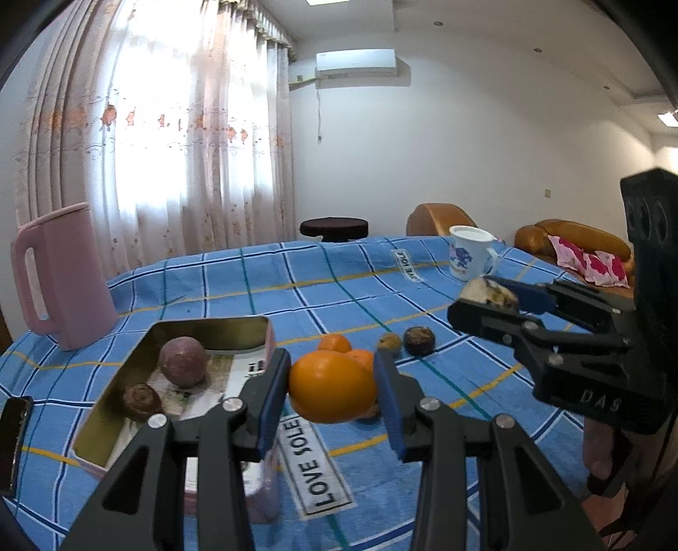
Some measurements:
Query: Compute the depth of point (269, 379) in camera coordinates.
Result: 3.6 inches
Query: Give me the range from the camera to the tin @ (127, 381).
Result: 7.1 inches
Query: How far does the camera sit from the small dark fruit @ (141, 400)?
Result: 6.6 inches
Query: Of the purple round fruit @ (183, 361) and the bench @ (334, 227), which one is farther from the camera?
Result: the bench
